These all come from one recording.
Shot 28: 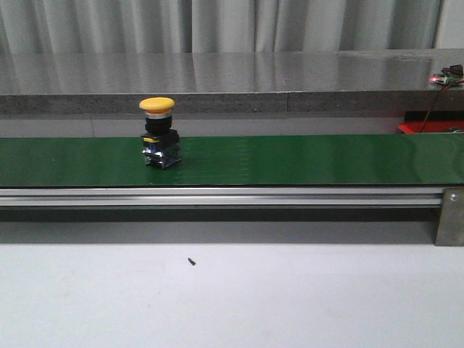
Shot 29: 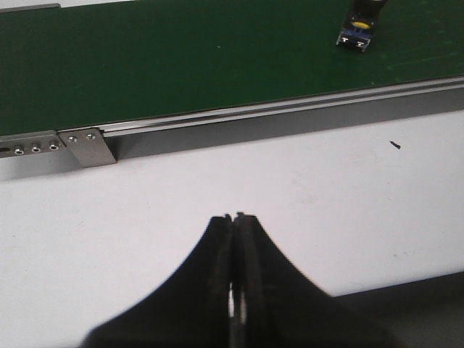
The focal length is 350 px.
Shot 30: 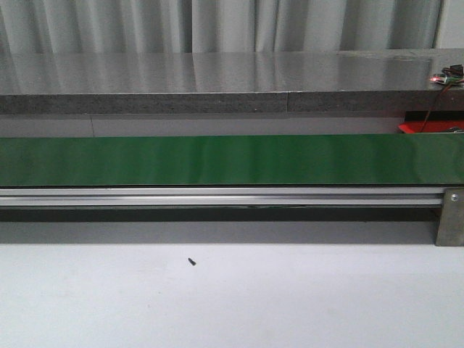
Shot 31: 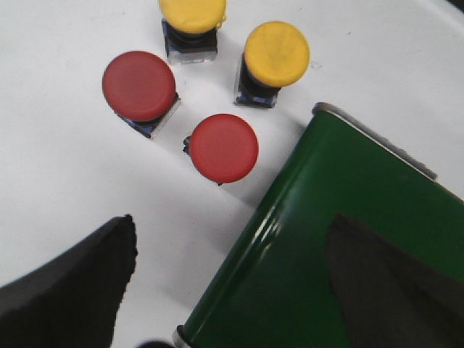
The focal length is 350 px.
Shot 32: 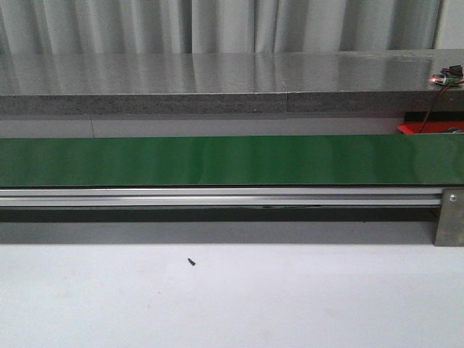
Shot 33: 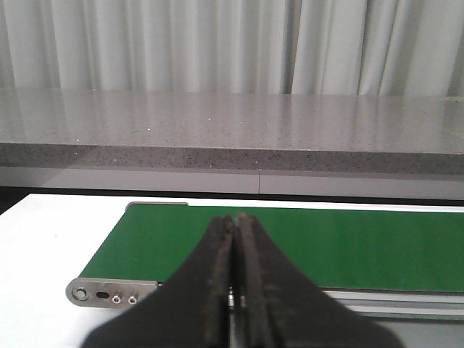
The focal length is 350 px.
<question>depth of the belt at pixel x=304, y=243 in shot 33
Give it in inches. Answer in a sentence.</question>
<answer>The belt at pixel x=304, y=243 in shot 33 sits about 14.8 in away.</answer>
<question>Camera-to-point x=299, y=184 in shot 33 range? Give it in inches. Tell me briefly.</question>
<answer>24.6 in from the camera.</answer>
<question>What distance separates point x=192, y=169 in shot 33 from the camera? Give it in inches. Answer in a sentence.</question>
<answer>It's about 24.7 in away.</answer>
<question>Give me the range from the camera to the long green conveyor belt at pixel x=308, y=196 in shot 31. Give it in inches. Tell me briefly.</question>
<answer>Estimated at 8.1 in.</answer>
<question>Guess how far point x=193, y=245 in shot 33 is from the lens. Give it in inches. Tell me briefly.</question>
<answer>Roughly 14.7 in from the viewpoint.</answer>
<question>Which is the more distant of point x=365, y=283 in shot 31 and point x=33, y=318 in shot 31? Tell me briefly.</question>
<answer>Point x=365, y=283 in shot 31, I'd say.</answer>
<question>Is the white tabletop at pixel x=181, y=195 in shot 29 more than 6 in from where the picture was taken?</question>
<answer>Yes.</answer>
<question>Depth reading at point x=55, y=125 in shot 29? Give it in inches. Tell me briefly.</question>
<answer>Depth: 12.3 in.</answer>
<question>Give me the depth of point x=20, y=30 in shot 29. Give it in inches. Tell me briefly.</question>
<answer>Estimated at 14.1 in.</answer>
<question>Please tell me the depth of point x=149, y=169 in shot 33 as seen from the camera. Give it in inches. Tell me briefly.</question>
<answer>Somewhere near 25.0 in.</answer>
